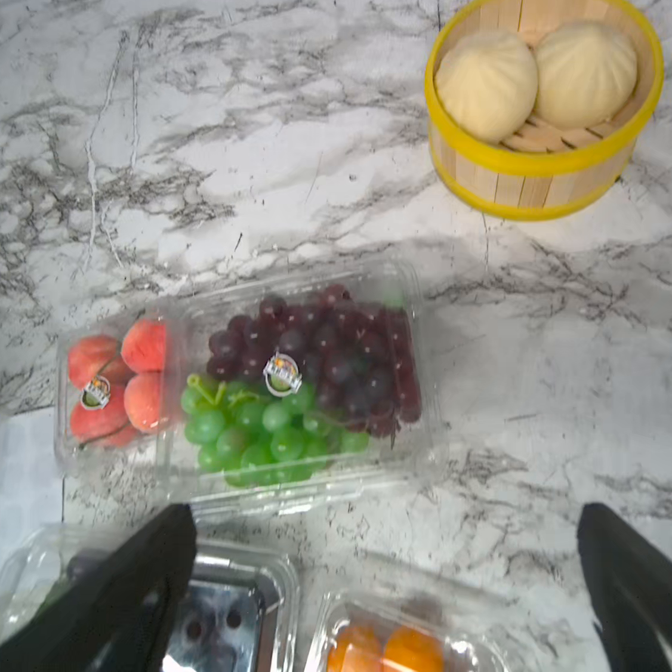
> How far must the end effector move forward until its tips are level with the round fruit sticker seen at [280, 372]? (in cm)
Close to 12.9 cm.
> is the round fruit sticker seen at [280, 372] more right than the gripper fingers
no
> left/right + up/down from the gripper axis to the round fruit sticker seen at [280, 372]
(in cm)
It's 6.4 cm left and 5.0 cm down.
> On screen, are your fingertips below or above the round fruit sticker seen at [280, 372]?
In the 2D image, the fingertips are below the round fruit sticker seen at [280, 372].
